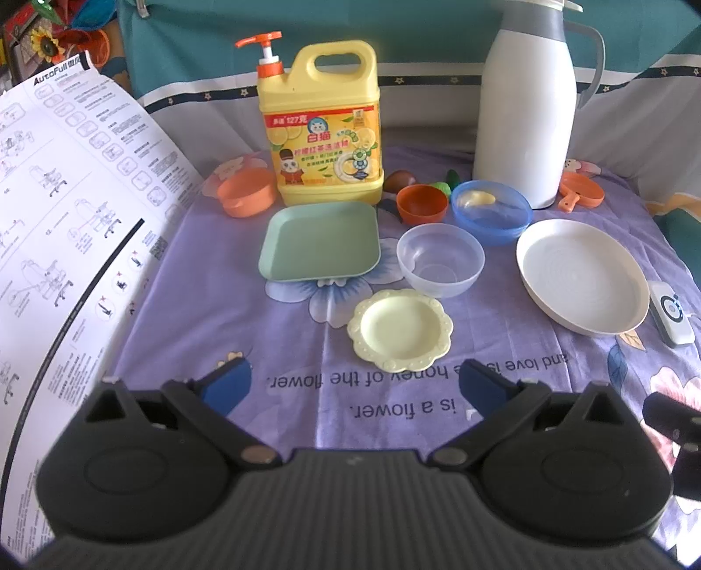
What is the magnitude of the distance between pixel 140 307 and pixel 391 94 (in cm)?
50.9

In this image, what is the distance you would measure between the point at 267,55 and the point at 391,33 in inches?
8.55

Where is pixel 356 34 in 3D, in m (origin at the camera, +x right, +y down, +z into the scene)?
(0.005, -0.392, 0.408)

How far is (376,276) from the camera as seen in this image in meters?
0.363

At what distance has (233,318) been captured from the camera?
1.115 feet

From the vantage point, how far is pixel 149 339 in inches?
12.92

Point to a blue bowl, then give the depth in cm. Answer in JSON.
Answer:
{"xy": [491, 211], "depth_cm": 41.8}

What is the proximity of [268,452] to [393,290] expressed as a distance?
0.942ft

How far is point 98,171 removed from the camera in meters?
0.399

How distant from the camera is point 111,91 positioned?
45.0 cm

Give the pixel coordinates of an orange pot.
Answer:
(247,193)

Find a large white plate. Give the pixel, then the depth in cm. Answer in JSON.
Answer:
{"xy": [580, 276], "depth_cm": 33.1}

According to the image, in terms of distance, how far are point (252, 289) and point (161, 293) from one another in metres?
0.136

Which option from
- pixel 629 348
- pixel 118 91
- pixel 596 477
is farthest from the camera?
pixel 118 91

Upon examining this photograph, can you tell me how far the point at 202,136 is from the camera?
573 millimetres

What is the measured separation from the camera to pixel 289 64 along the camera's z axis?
1.517 ft

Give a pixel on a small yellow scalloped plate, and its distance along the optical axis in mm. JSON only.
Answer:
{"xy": [401, 329], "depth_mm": 311}

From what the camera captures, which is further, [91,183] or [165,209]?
[165,209]

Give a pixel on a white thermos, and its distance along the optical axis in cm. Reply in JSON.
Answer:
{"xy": [525, 105], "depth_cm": 33.3}

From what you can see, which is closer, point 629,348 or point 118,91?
point 629,348

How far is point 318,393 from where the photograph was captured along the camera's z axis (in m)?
0.272

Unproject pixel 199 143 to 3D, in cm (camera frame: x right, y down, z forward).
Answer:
(-32.2, -28.9, 58.4)

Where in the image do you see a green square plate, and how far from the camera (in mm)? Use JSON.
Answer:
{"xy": [320, 241], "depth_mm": 411}
